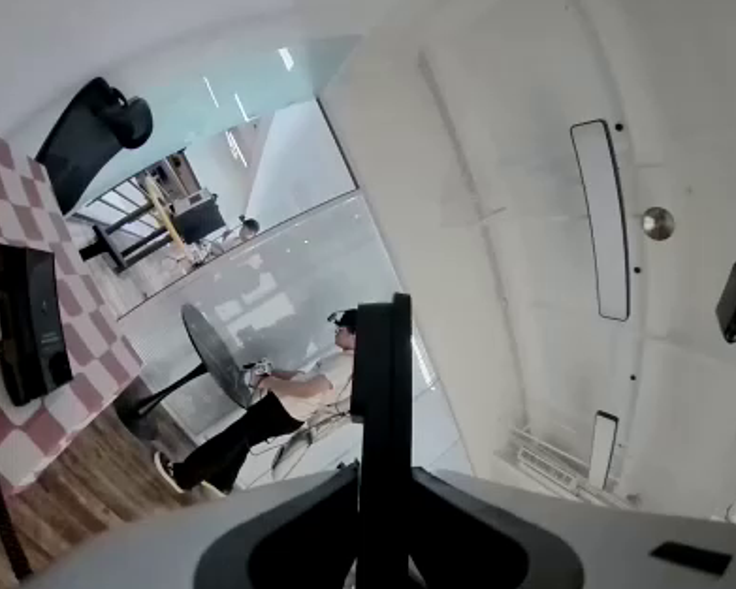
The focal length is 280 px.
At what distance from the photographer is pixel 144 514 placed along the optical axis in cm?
97.1

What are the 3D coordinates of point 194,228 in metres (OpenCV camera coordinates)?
(-1.785, -0.715, 2.720)

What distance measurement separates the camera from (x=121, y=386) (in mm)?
474

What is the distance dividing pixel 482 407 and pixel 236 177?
4223mm

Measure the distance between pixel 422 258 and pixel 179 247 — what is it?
7.923 feet

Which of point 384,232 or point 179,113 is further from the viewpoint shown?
point 384,232

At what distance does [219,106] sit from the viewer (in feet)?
5.44

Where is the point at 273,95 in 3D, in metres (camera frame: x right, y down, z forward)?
(-0.688, -1.477, 1.869)

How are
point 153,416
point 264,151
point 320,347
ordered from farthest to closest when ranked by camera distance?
1. point 264,151
2. point 320,347
3. point 153,416

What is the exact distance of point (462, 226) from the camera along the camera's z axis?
284.9cm

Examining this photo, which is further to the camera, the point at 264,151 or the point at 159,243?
the point at 264,151

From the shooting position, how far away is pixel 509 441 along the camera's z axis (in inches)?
142.74

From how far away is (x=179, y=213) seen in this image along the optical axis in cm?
257.6

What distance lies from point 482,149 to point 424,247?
1.07 metres

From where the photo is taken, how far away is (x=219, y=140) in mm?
3130

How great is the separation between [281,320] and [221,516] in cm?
242.6

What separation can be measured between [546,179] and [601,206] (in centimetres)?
83.1

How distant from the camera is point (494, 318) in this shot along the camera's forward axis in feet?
10.34

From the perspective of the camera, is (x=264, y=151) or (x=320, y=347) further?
(x=264, y=151)

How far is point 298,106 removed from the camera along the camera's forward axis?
240.7 cm

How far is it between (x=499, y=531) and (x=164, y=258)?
3796mm

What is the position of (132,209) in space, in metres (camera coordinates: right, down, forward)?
(-2.615, -1.012, 2.677)

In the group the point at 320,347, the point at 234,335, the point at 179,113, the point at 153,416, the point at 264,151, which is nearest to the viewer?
the point at 179,113
